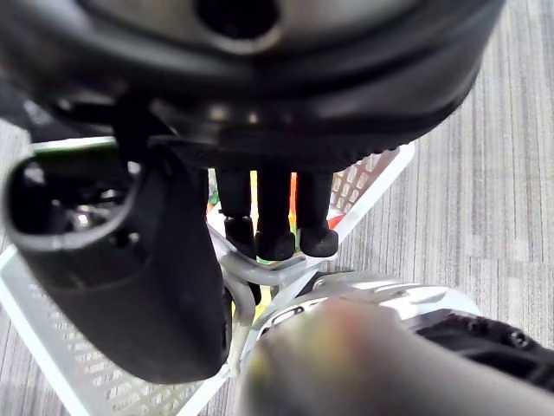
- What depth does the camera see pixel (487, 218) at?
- 63.9 centimeters
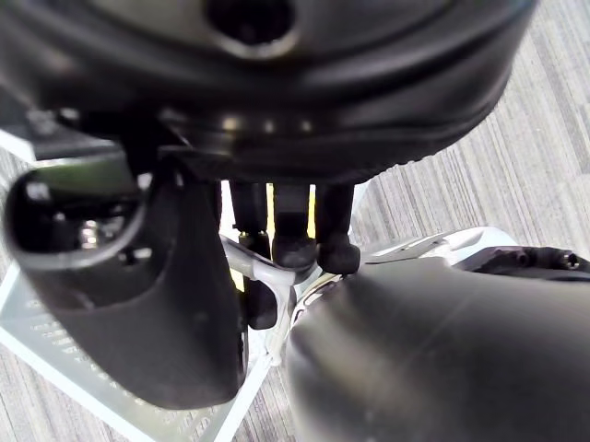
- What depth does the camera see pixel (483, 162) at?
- 64.5 centimeters
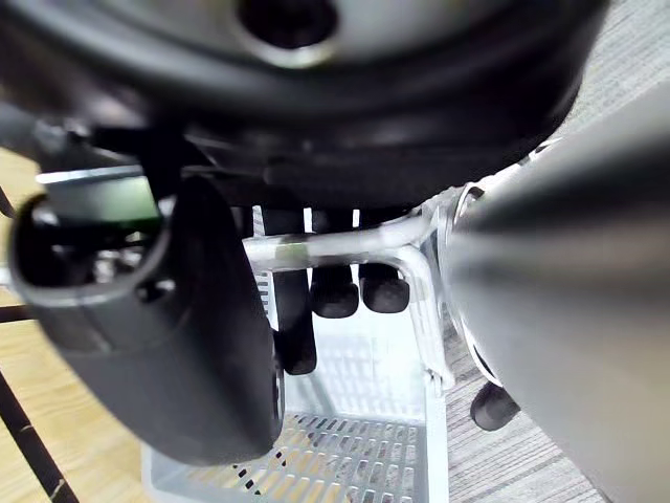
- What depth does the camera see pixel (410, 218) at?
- 9.6 centimeters
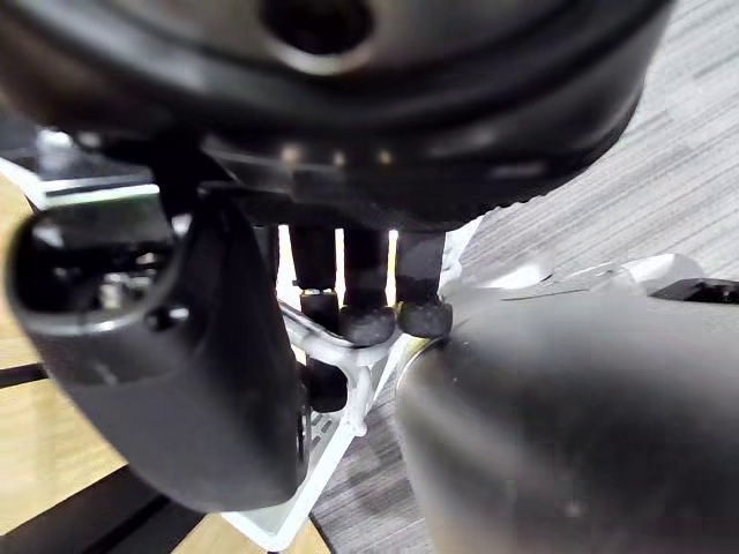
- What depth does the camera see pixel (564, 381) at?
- 10.0 centimeters
